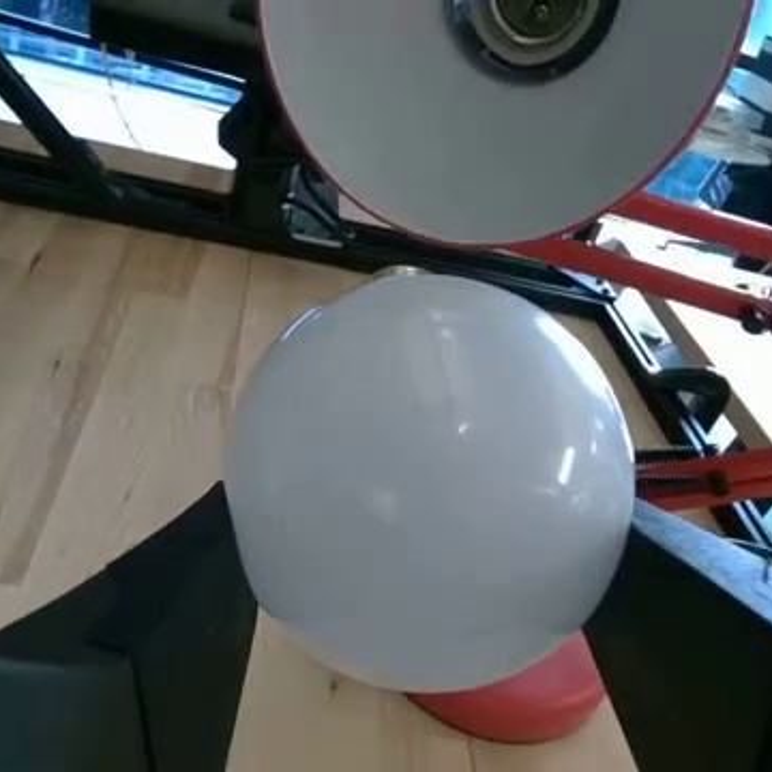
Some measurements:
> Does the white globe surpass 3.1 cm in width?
Yep.
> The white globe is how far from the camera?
7.7 cm.
